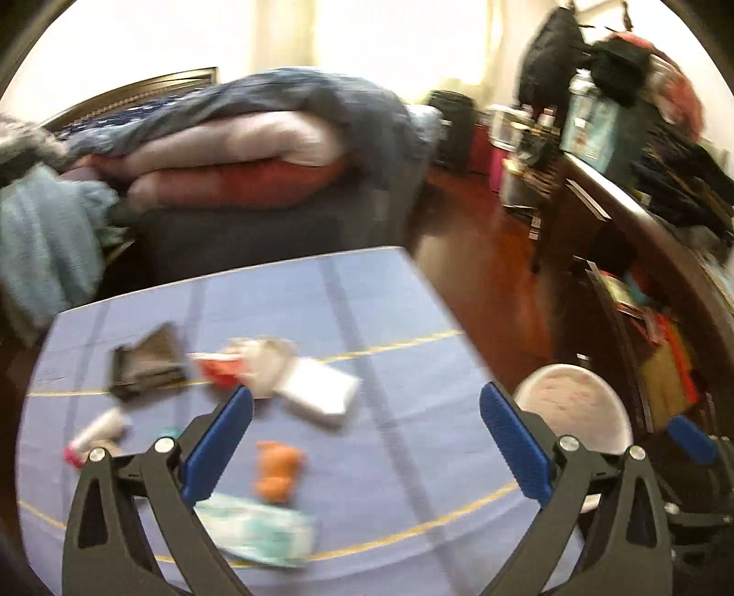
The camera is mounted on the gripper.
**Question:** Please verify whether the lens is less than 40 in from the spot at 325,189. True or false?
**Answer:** True

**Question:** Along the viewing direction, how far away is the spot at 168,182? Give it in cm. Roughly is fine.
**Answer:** 43 cm from the camera.

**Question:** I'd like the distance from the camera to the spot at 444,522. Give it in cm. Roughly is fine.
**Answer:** The depth is 15 cm.

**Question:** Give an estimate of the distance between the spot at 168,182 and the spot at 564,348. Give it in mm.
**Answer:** They're about 1209 mm apart.

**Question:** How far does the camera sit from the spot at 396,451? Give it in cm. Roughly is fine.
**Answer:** Close to 19 cm.

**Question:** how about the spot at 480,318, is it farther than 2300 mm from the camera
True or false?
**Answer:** False

